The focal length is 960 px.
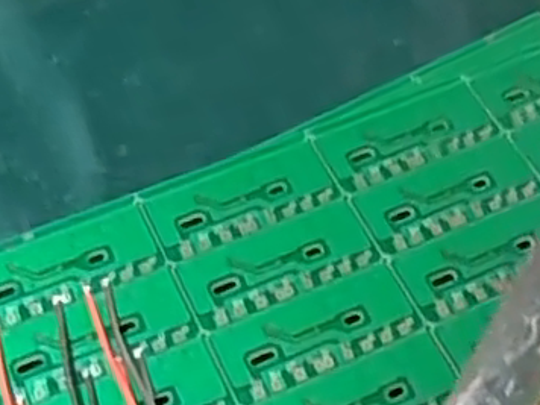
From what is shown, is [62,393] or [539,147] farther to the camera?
[539,147]

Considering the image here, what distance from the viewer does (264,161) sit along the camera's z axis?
24.7 cm

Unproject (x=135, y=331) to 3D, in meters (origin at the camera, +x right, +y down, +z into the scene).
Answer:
(-0.031, 0.030, 0.220)

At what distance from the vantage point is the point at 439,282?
9.11 inches

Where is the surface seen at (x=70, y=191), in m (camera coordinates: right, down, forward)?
(-0.057, -0.003, 0.276)

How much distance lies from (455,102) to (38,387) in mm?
131

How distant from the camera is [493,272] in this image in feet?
0.762

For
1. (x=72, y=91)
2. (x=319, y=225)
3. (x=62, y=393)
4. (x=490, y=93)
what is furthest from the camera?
(x=72, y=91)

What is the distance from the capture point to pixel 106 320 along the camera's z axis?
22.1cm

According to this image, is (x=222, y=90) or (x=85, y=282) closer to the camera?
(x=85, y=282)

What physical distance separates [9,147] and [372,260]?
0.116 m

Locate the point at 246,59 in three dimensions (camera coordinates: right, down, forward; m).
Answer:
(-0.008, -0.046, 0.308)

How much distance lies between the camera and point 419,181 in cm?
24.6

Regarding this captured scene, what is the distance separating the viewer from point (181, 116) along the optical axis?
0.299m

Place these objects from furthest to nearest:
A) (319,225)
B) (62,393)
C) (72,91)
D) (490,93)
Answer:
1. (72,91)
2. (490,93)
3. (319,225)
4. (62,393)

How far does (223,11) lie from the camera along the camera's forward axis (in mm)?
313

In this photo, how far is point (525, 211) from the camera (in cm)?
24.1

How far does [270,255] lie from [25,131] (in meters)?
0.096

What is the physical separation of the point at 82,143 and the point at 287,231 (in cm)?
8.1

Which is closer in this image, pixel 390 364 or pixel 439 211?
pixel 390 364

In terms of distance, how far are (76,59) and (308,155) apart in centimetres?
9.4

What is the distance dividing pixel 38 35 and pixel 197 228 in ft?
0.355

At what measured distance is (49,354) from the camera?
216 millimetres
